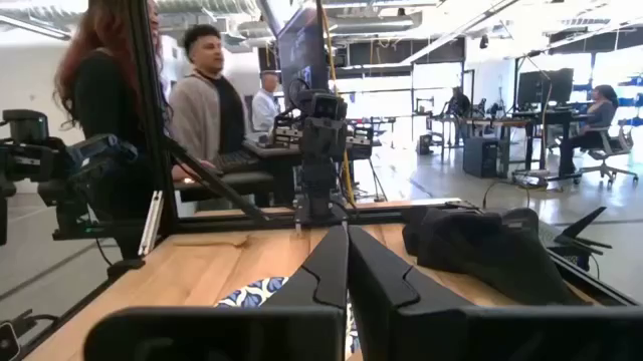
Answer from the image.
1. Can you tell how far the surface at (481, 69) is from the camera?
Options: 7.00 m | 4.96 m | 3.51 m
4.96 m
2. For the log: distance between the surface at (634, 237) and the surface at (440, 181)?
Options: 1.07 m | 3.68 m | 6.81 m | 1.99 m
1.99 m
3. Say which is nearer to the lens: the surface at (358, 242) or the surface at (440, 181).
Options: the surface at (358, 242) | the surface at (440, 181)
the surface at (358, 242)
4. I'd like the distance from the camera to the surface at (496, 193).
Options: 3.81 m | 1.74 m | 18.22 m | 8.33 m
3.81 m
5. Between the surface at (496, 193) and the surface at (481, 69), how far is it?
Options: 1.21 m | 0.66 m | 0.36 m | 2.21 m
2.21 m
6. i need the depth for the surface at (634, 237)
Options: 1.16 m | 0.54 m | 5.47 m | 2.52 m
2.52 m
